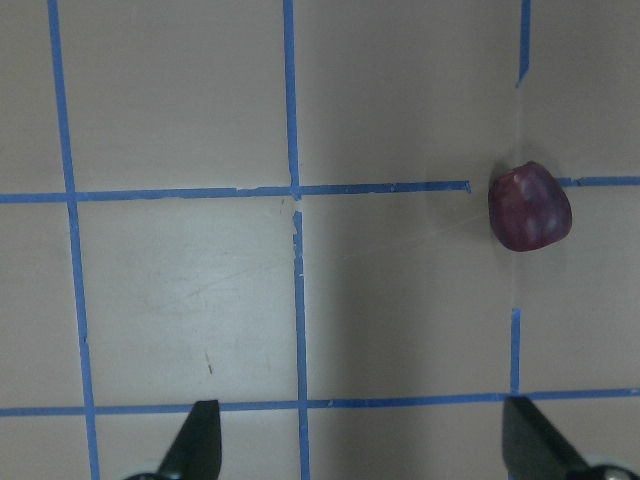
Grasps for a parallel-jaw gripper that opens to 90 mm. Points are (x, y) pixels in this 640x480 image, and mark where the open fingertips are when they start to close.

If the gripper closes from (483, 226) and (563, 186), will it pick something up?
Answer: Yes

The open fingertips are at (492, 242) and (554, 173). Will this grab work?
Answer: Yes

